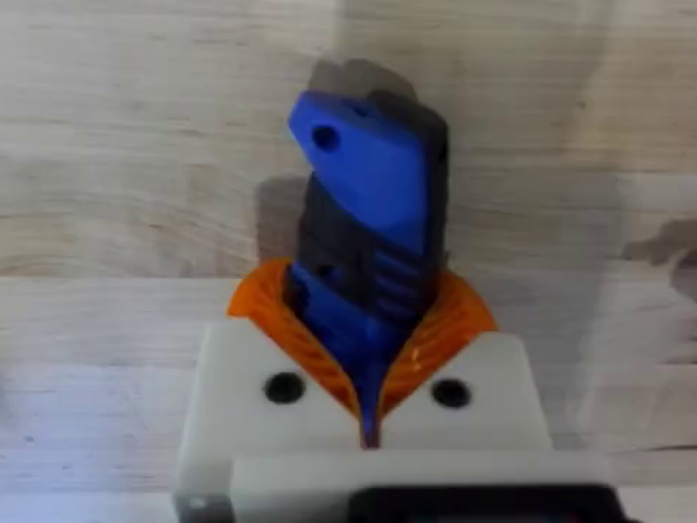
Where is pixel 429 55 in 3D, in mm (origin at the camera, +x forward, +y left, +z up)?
(157, -24, 61)

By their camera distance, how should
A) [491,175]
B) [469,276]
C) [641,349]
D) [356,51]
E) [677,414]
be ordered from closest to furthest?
[356,51], [491,175], [469,276], [641,349], [677,414]

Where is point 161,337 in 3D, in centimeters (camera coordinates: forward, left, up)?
(21.6, 7.5, -3.1)

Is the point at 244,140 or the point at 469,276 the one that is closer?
the point at 244,140

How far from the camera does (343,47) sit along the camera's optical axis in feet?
0.510

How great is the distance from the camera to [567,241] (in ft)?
0.639

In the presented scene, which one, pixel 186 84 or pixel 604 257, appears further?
pixel 604 257

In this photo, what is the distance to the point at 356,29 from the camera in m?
0.153

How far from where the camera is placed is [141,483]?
26.9 cm

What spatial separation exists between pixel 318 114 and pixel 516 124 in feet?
0.209

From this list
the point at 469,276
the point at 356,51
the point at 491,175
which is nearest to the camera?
the point at 356,51

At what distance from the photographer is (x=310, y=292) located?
180 mm

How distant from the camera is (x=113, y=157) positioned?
0.568 ft

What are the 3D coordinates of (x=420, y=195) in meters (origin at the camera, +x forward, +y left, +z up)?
(0.165, -0.022, 0.021)

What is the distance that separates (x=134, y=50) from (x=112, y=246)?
0.232ft

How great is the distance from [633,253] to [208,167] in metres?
0.158

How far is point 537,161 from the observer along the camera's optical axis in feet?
0.579

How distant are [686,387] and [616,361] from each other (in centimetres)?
4.1

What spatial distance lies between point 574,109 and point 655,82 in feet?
0.083

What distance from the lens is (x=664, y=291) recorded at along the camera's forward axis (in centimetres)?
20.8

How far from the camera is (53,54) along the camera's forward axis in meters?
0.155

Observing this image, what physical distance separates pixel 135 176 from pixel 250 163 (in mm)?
38

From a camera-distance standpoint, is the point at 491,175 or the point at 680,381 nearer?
the point at 491,175
